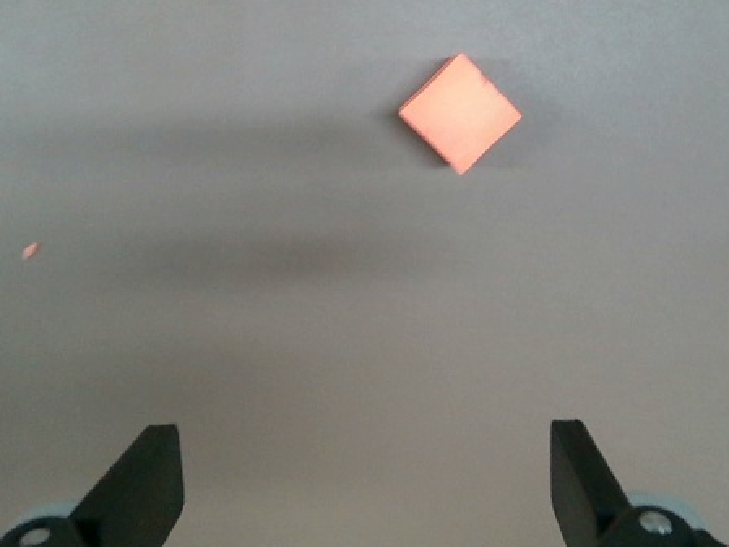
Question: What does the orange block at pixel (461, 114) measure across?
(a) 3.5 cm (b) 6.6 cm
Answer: (b)

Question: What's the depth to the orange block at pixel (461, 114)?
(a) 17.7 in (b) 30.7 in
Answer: (a)

